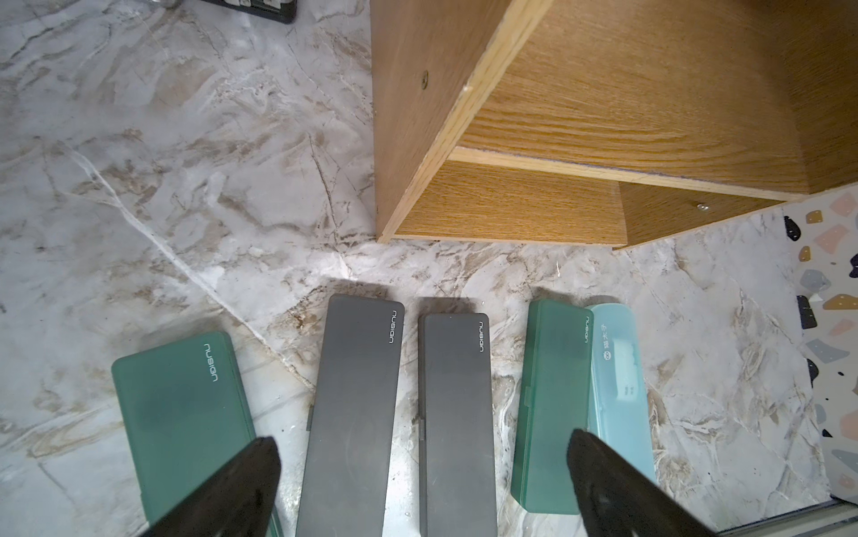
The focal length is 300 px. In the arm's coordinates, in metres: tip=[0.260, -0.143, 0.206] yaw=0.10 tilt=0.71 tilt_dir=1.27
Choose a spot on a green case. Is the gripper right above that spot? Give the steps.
Green case: pixel (180, 390)
Spot straight below the gripper: (359, 379)
Gap right in the image ≈ -0.128 m
Gap up in the image ≈ -0.002 m
Image right, in the arm's axes = (cos(yaw), sin(yaw)) = (cos(0.10), sin(0.10)) = (0.995, 0.100)
Image up, in the arm's axes = (-sin(yaw), cos(yaw)) = (-0.100, 0.995)
Move = gap right · image right + gap up · image up = -0.128 · (0.995, 0.100) + (-0.002) · (-0.100, 0.995) = (-0.127, -0.015) m
Target = tip + move = (0.260, -0.143) + (-0.127, -0.015) = (0.133, -0.158) m
Distance to move = √((-0.127)² + (-0.015)²) = 0.128 m
Lined up (within 0.02 m)? 0.128 ≥ 0.02, so no
